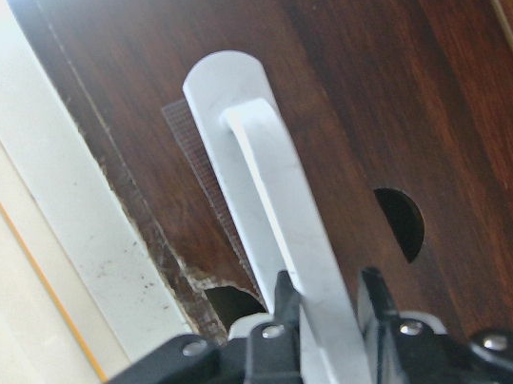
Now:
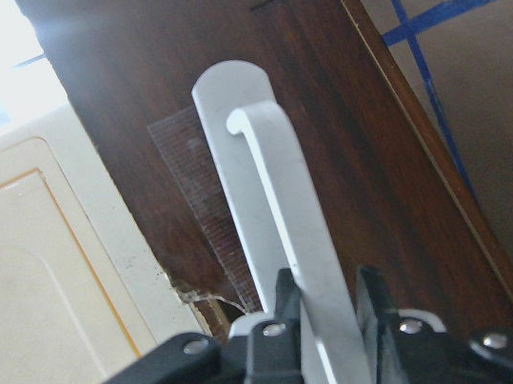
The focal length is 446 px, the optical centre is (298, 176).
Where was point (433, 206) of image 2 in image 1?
out of view
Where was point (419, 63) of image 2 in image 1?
out of view
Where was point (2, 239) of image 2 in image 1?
out of view
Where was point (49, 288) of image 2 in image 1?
out of view
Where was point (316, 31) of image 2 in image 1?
out of view
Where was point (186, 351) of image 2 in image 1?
on the gripper
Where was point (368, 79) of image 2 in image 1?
out of view
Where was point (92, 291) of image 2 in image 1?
[46, 311]
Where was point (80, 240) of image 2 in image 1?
[23, 234]
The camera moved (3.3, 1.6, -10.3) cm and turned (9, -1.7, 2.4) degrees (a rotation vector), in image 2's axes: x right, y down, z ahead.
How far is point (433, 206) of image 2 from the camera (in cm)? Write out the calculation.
In image 1: out of view, so can't triangulate
Depth ≈ 31.5 cm
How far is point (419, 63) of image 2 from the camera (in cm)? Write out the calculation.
In image 1: out of view, so can't triangulate
Depth ≈ 30.2 cm
